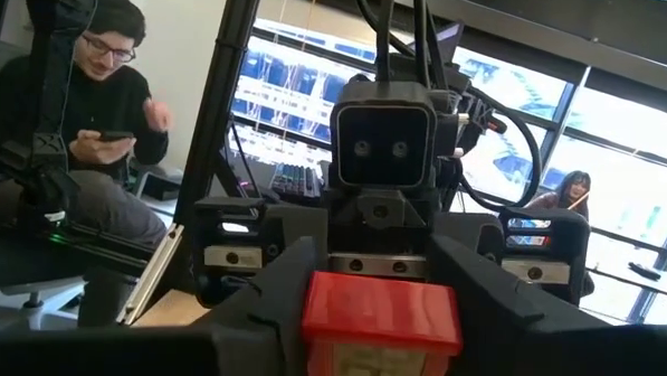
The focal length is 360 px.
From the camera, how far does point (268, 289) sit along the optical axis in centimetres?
7.2

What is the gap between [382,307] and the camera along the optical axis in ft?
0.258

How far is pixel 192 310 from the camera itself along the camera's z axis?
0.553 metres

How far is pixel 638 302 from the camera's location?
3.358 m

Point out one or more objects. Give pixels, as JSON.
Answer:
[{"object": "person", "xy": [85, 119]}]

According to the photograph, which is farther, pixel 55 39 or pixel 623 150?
pixel 623 150

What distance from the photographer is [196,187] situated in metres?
0.557

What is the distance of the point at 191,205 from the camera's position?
0.563 m

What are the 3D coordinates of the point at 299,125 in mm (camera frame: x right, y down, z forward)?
(-302, -565, 3308)

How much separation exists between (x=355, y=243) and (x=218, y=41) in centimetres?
45.5

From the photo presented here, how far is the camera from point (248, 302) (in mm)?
66

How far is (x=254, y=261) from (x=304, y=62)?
322.8 cm

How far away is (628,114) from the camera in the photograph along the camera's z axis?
3.133m

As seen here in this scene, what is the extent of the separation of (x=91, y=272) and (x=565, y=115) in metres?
3.675

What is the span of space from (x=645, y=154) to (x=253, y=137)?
3.598 metres

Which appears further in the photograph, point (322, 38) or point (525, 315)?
point (322, 38)

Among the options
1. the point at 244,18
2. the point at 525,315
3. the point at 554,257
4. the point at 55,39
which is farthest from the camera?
the point at 55,39

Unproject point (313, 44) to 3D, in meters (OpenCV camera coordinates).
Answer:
(-0.173, -1.247, 3.136)
